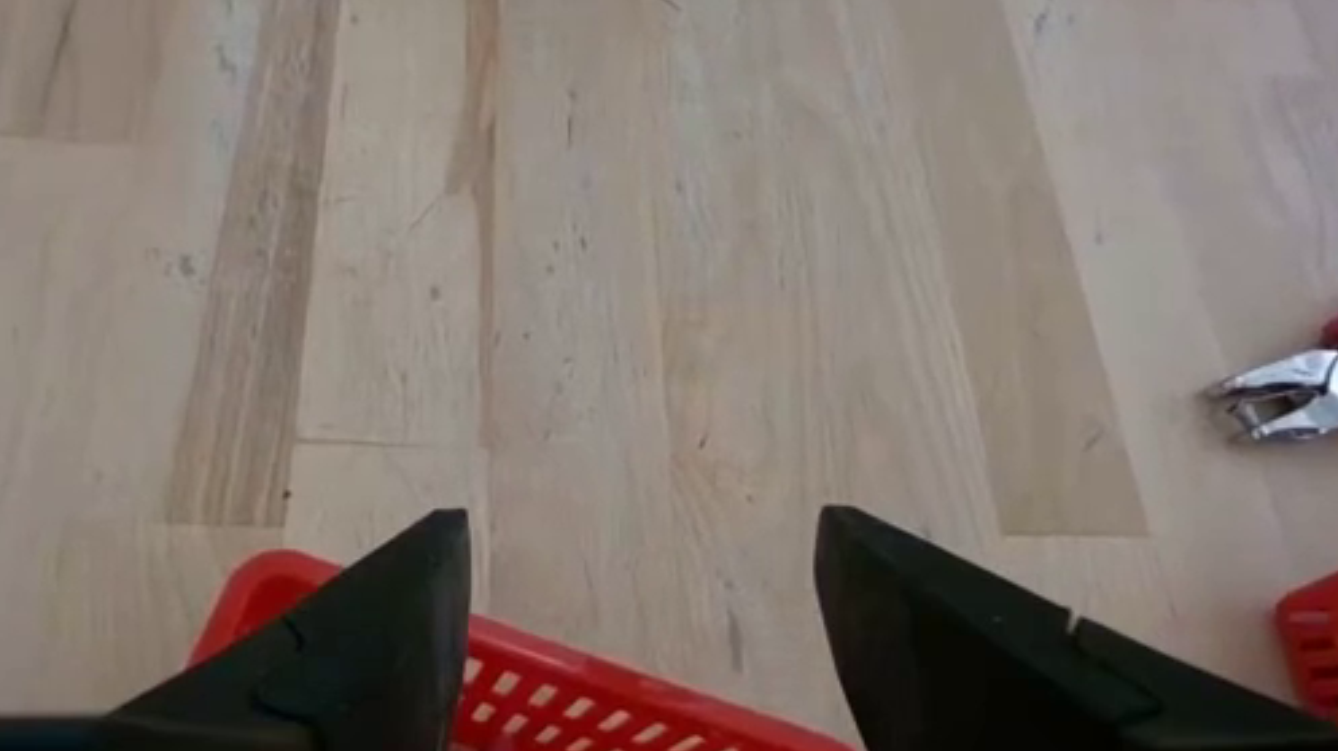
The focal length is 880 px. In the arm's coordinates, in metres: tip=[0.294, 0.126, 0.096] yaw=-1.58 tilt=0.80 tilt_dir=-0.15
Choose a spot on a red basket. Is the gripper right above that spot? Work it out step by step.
Red basket: at (582, 728)
Where the gripper would land: (540, 653)
Offset right in the picture ≈ 0.004 m
Offset up in the picture ≈ -0.018 m
Picture right, in the arm's axes = (cos(yaw), sin(yaw)) = (cos(-1.58), sin(-1.58)) = (-0.009, -1.000)
Picture up, in the arm's axes = (-sin(yaw), cos(yaw)) = (1.000, -0.009)
Move = offset right × picture right + offset up × picture up = 0.004 × (-0.009, -1.000) + (-0.018) × (1.000, -0.009) = (-0.018, -0.004) m
Goal = tip + move = (0.294, 0.126) + (-0.018, -0.004) = (0.276, 0.122) m
Distance to move = √((-0.018)² + (-0.004)²) = 0.018 m
Lined up (within 0.02 m)? 0.018 < 0.02, so yes
